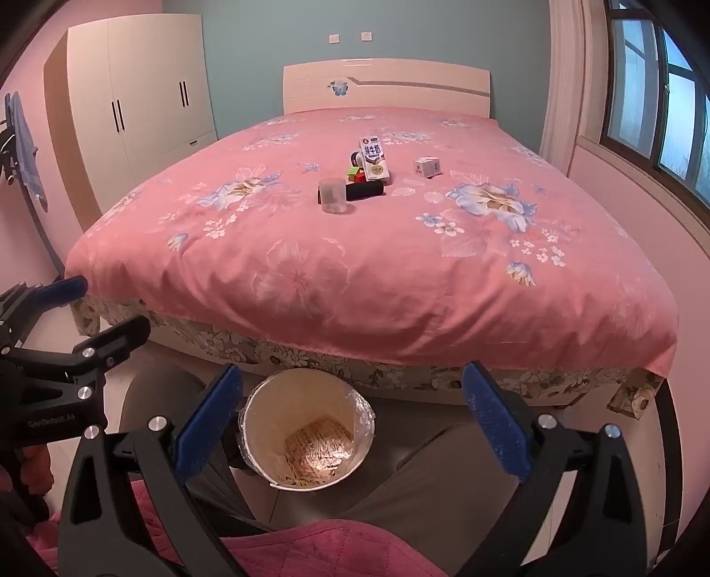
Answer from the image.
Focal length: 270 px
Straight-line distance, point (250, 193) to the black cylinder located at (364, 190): 27.1 centimetres.
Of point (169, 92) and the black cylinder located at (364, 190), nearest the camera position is the black cylinder located at (364, 190).
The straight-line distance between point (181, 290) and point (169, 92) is 243.0 centimetres.
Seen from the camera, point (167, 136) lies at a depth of 169.6 centimetres.
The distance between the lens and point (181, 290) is 43.1 centimetres.
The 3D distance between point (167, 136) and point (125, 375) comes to 204.1 centimetres.
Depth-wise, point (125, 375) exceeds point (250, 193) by 23.0 centimetres.
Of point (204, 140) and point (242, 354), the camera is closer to point (242, 354).
